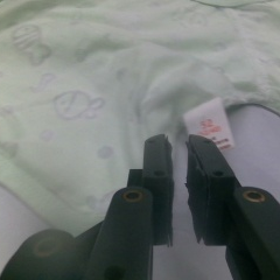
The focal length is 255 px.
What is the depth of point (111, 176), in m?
0.108
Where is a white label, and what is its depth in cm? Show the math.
Position in the image: (210, 124)
Edges: (188, 133), (228, 121)
Size in the image = √((228 − 188)² + (133 − 121)²) = 42 px
True size ≈ 2.0 cm
Depth = focal length × true size / size in the image = 255 × 2.0 / 42 = 12.1 cm
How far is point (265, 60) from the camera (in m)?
0.170
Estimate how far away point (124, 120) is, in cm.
13.4
